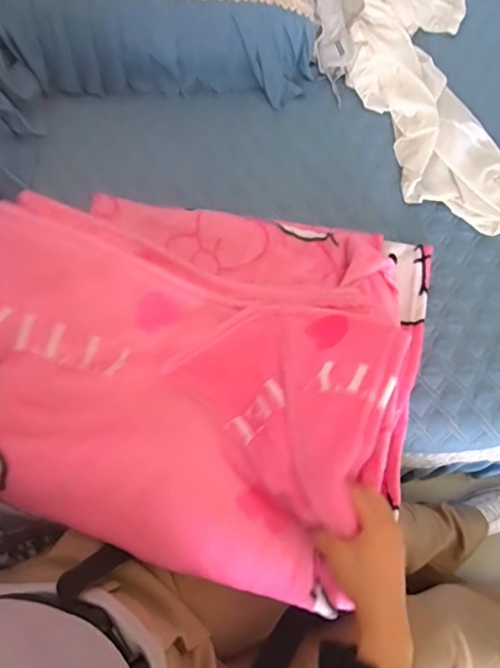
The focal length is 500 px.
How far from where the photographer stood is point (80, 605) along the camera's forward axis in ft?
1.288

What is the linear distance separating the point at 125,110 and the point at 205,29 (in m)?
0.193

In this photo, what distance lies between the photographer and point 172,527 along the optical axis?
496mm

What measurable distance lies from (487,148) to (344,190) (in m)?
0.245

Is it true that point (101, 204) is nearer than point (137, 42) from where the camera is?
Yes

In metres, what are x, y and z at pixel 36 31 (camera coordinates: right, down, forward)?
(-0.352, -0.496, 0.862)

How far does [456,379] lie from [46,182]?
2.386 ft

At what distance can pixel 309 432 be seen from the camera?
0.497 m

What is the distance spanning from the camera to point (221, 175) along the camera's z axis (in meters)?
0.893

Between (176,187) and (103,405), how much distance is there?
48.6 centimetres

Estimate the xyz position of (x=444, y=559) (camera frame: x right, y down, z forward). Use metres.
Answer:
(0.356, 0.412, 0.891)

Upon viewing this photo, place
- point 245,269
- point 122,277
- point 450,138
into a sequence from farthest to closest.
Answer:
point 450,138 → point 245,269 → point 122,277

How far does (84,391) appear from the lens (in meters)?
0.538

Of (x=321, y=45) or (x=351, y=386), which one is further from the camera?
(x=321, y=45)

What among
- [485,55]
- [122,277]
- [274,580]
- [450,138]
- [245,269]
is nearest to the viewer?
[274,580]

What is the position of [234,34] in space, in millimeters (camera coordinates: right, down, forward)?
(-26, -487, 856)

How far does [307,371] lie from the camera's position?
1.825 feet

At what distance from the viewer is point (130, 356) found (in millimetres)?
572

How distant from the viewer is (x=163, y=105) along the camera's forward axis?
3.027ft

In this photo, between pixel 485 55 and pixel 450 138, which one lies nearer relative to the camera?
pixel 450 138

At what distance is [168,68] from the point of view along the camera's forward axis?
896 mm

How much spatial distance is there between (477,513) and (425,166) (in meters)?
0.649

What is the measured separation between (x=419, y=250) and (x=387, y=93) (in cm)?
30.2
